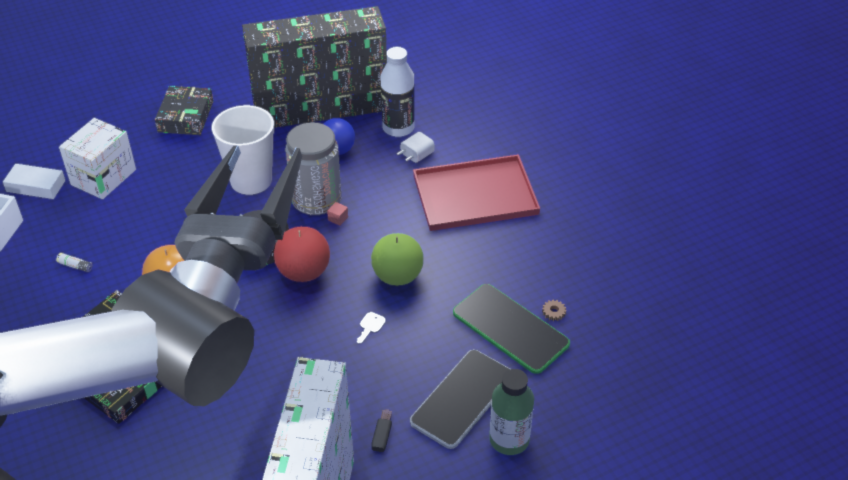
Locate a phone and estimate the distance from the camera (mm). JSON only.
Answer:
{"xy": [459, 399], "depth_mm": 1422}

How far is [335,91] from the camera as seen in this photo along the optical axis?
5.828 feet

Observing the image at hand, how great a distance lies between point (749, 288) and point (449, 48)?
0.688 m

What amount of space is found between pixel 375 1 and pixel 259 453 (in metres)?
0.970

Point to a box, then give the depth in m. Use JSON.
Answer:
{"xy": [184, 110], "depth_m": 1.788}

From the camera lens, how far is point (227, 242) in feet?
3.872

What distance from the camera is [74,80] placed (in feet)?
6.189

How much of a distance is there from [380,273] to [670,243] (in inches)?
16.75

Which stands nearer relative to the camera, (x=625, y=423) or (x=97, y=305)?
(x=625, y=423)

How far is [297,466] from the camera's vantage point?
113.7cm

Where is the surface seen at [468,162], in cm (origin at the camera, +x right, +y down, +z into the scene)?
(6.8, -11.9, 172.3)

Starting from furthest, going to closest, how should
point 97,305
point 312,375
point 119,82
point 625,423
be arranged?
point 119,82 > point 97,305 > point 625,423 > point 312,375

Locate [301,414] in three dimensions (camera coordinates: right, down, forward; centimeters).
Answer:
(-12.9, 18.3, 118.1)

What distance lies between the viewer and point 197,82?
6.175 feet

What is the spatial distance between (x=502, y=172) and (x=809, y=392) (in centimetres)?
55.5

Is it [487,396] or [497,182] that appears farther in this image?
[497,182]

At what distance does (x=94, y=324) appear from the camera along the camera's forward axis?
3.508 ft

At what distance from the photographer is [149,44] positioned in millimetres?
1956

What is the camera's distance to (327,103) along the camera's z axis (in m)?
1.790
